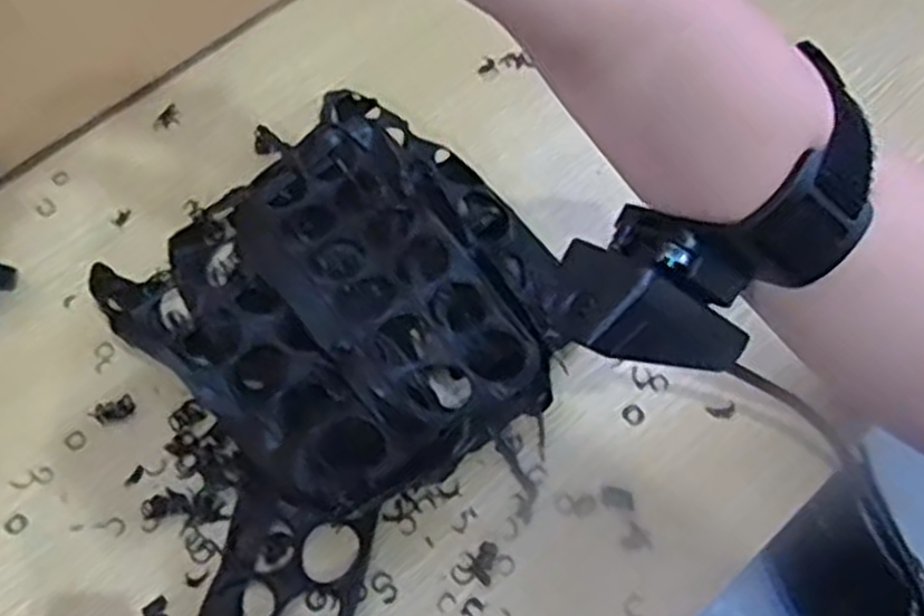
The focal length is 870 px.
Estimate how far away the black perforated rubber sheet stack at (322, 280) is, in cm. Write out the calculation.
Edges: (210, 414), (503, 200)
Actual size ≈ 16.4 cm
Size in the image = √((503 - 210)² + (414 - 200)²) = 363 px
Distance = focal length · actual size / size in the image = 870 · 16.4 / 363 = 39.3 cm
